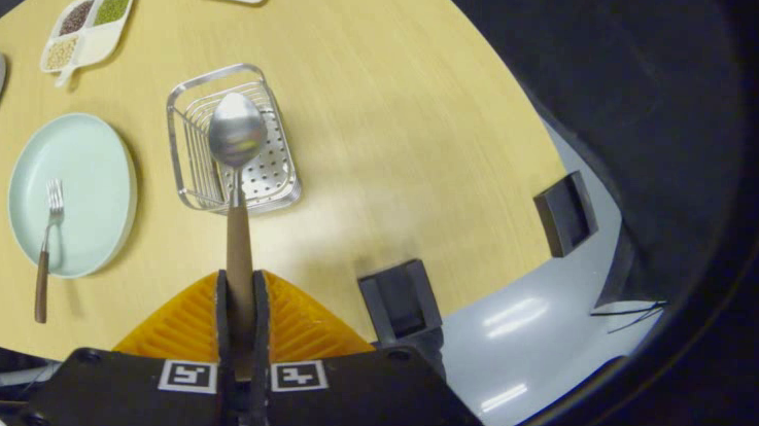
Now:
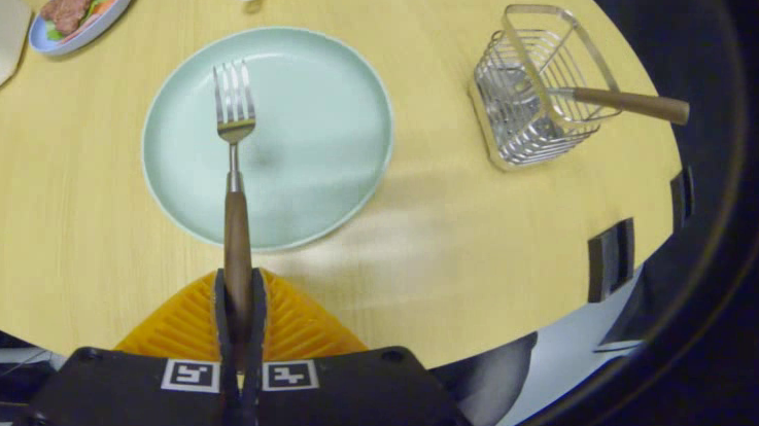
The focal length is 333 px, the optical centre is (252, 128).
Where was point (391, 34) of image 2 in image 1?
[161, 95]
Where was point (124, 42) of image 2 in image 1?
[2, 125]
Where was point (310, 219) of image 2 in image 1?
[100, 258]
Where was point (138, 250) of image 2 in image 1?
[29, 279]
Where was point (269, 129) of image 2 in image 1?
[76, 194]
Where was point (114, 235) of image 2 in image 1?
[17, 270]
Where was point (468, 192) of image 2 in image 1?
[209, 237]
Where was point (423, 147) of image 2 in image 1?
[173, 201]
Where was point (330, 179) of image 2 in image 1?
[109, 230]
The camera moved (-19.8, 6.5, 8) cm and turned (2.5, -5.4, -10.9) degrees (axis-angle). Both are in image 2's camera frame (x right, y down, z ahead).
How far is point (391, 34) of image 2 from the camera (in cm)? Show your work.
Same point in image 1: (161, 95)
Lens distortion: too large to triangulate
Depth by eye ≈ 29.7 cm
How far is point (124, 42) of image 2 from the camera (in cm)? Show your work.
Same point in image 1: (2, 125)
Lens distortion: too large to triangulate
Depth by eye ≈ 38.9 cm
